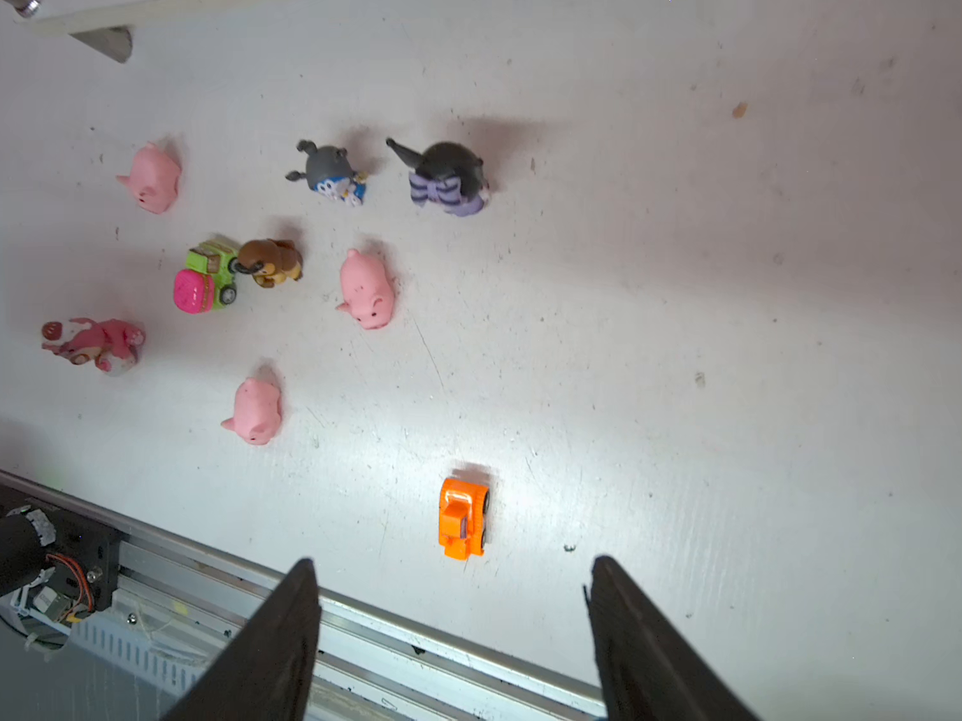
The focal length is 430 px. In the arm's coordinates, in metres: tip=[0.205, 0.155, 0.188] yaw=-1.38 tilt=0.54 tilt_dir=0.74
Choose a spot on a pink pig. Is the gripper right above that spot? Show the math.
Pink pig: pixel (363, 273)
Going straight down, the gripper lands at: (540, 420)
Gap right in the image ≈ -0.112 m
Gap up in the image ≈ 0.088 m
Image right, in the arm's axes = (cos(yaw), sin(yaw)) = (cos(-1.38), sin(-1.38)) = (0.190, -0.982)
Image up, in the arm's axes = (-sin(yaw), cos(yaw)) = (0.982, 0.190)
Move = gap right · image right + gap up · image up = -0.112 · (0.190, -0.982) + 0.088 · (0.982, 0.190) = (0.065, 0.127) m
New position = tip + move = (0.205, 0.155) + (0.065, 0.127) = (0.270, 0.282) m
Distance to move = √(0.065² + 0.127²) = 0.143 m
Lined up (within 0.02 m)? 0.143 ≥ 0.02, so no
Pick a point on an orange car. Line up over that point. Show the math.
Orange car: pixel (465, 499)
Going straight down, the gripper lands at: (540, 420)
Gap right in the image ≈ -0.045 m
Gap up in the image ≈ -0.046 m
Image right, in the arm's axes = (cos(yaw), sin(yaw)) = (cos(-1.38), sin(-1.38)) = (0.190, -0.982)
Image up, in the arm's axes = (-sin(yaw), cos(yaw)) = (0.982, 0.190)
Move = gap right · image right + gap up · image up = -0.045 · (0.190, -0.982) + (-0.046) · (0.982, 0.190) = (-0.054, 0.035) m
New position = tip + move = (0.205, 0.155) + (-0.054, 0.035) = (0.151, 0.190) m
Distance to move = √((-0.054)² + 0.035²) = 0.064 m
Already lined up (within 0.02 m)? 0.064 ≥ 0.02, so no
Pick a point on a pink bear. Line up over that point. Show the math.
Pink bear: pixel (83, 340)
Going straight down, the gripper lands at: (540, 420)
Gap right in the image ≈ -0.345 m
Gap up in the image ≈ 0.044 m
Image right, in the arm's axes = (cos(yaw), sin(yaw)) = (cos(-1.38), sin(-1.38)) = (0.190, -0.982)
Image up, in the arm's axes = (-sin(yaw), cos(yaw)) = (0.982, 0.190)
Move = gap right · image right + gap up · image up = -0.345 · (0.190, -0.982) + 0.044 · (0.982, 0.190) = (-0.022, 0.347) m
New position = tip + move = (0.205, 0.155) + (-0.022, 0.347) = (0.183, 0.502) m
Distance to move = √((-0.022)² + 0.347²) = 0.348 m
Already lined up (within 0.02 m)? 0.348 ≥ 0.02, so no
